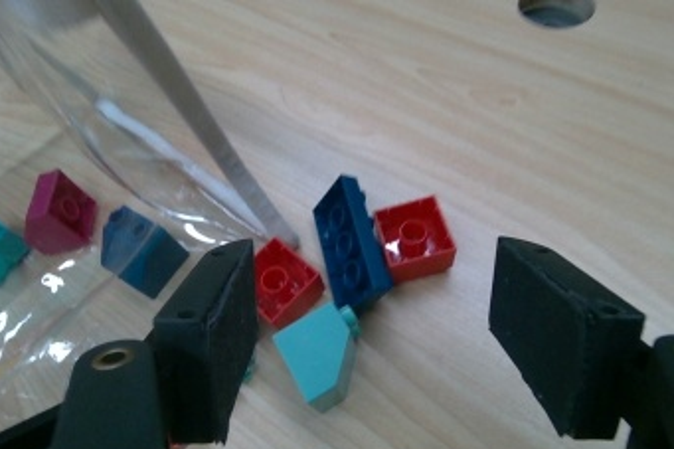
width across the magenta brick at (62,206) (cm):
3.4
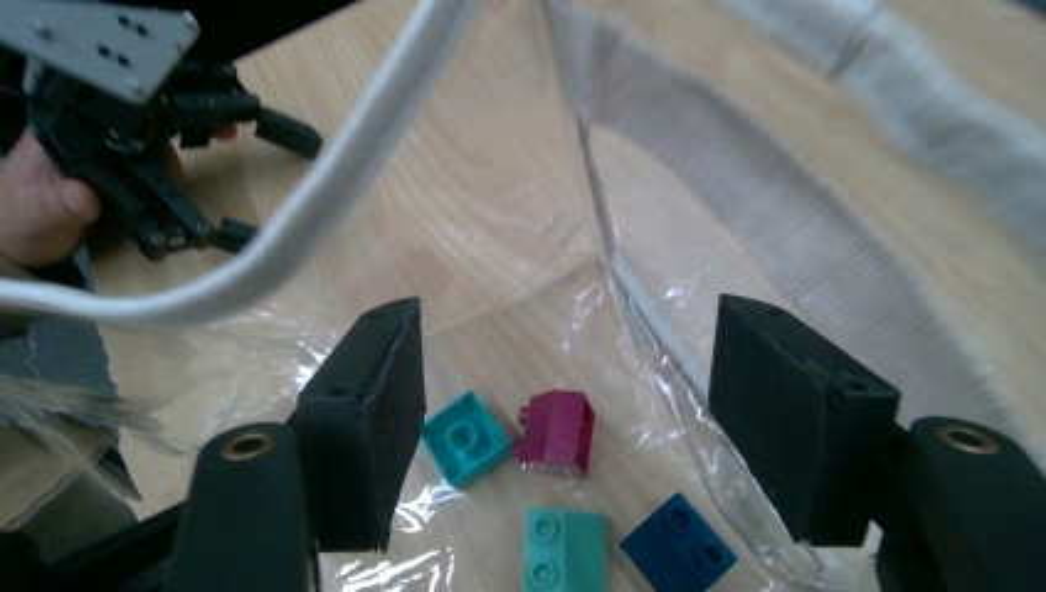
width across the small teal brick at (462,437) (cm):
3.2
